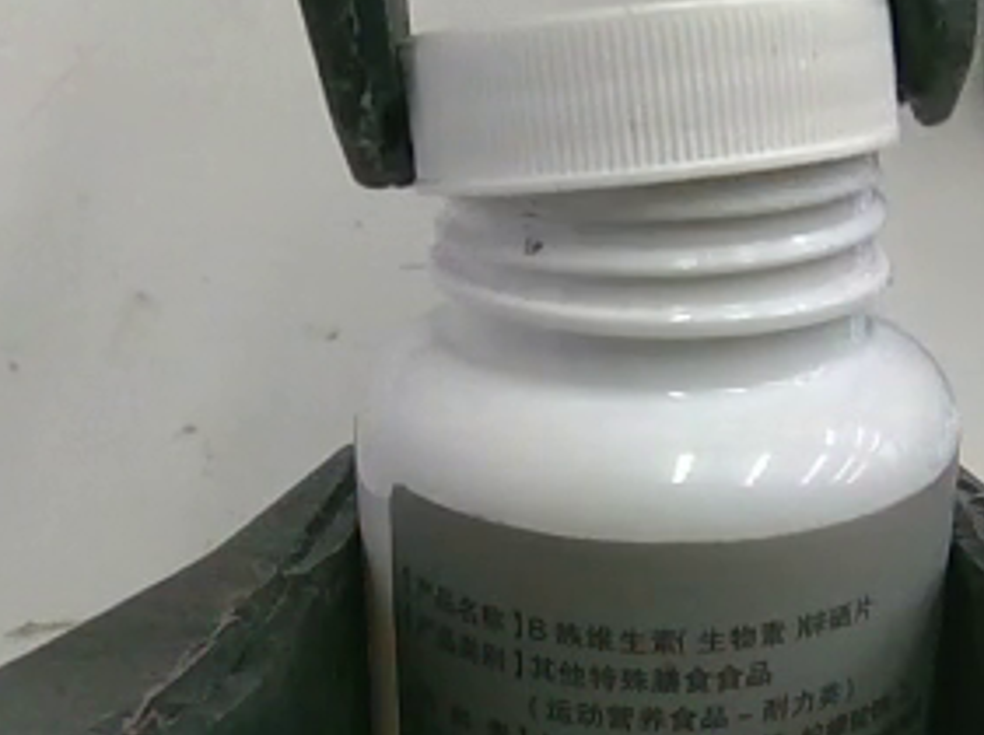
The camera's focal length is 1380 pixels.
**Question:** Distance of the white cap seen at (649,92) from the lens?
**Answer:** 9.2 centimetres

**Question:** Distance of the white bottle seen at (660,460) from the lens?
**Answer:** 9.4 centimetres

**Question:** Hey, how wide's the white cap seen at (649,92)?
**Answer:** 1.2 centimetres

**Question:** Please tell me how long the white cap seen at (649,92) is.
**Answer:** 3.5 centimetres

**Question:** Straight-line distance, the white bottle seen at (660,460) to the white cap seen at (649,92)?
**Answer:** 2.5 centimetres

